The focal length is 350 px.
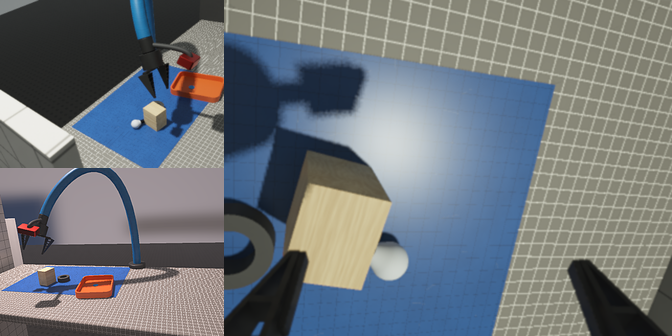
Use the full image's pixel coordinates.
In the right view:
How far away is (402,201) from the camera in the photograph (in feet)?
0.881

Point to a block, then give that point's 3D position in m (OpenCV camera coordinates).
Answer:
(336, 220), at (-0.060, 0.028, 0.184)

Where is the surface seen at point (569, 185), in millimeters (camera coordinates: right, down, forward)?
(107, 16, 326)

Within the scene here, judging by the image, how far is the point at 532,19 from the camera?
0.264m

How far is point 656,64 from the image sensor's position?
320 mm

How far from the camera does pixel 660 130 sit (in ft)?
1.131

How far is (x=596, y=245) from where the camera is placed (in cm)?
36.2

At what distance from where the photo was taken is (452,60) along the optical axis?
0.824ft

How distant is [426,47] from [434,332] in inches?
9.66

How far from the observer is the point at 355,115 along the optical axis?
0.236m

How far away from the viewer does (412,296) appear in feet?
0.982

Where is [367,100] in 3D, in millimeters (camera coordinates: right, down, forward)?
(-56, -46, 236)

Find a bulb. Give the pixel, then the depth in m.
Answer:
(389, 261), 0.250 m
